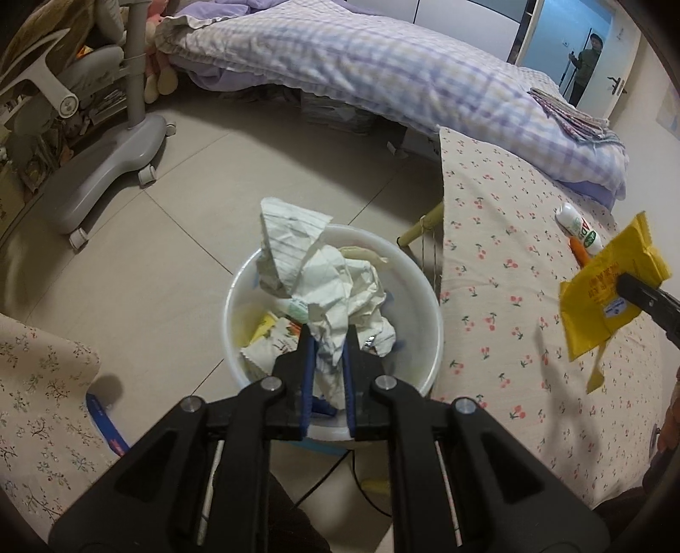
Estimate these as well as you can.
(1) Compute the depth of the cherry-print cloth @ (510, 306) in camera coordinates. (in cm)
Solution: approx. 21.1 cm
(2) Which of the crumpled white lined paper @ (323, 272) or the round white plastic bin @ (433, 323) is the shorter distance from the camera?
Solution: the crumpled white lined paper
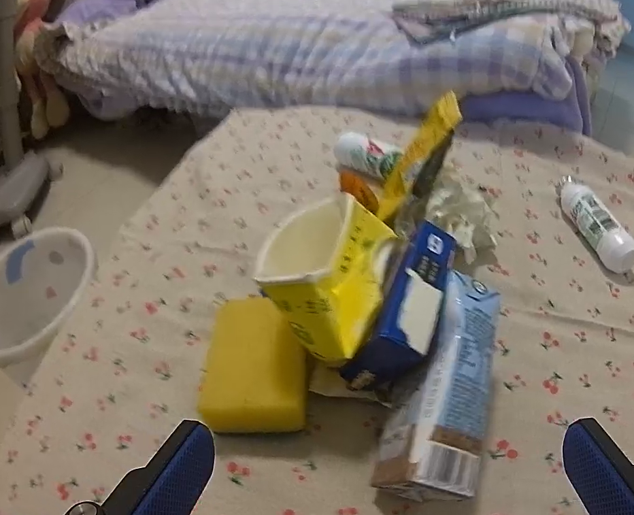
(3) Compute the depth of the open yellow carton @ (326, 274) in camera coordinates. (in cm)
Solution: approx. 19.7 cm
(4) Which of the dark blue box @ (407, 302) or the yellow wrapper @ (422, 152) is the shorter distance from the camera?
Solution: the dark blue box
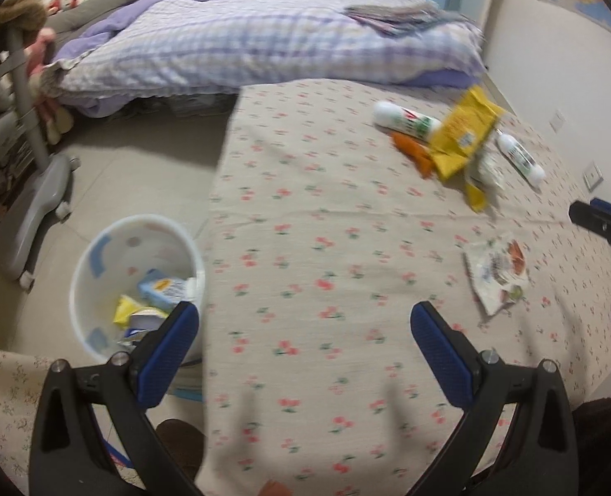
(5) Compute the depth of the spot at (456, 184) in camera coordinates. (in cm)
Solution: approx. 27.5 cm
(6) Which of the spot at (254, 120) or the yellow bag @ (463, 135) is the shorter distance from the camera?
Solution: the yellow bag @ (463, 135)
